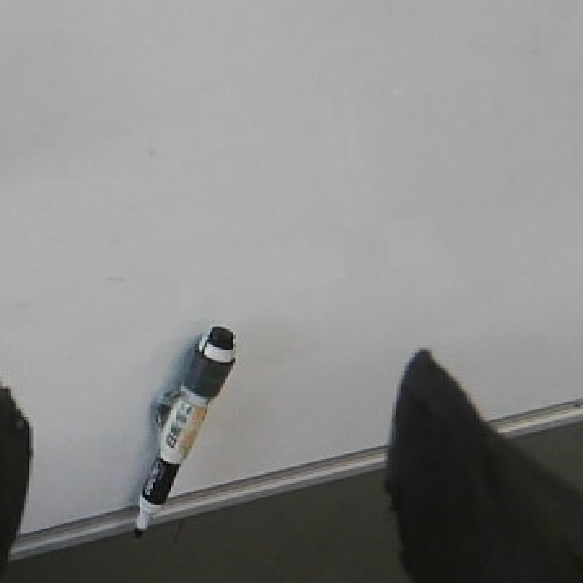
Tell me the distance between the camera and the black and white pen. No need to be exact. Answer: Roughly 16 in from the viewpoint.
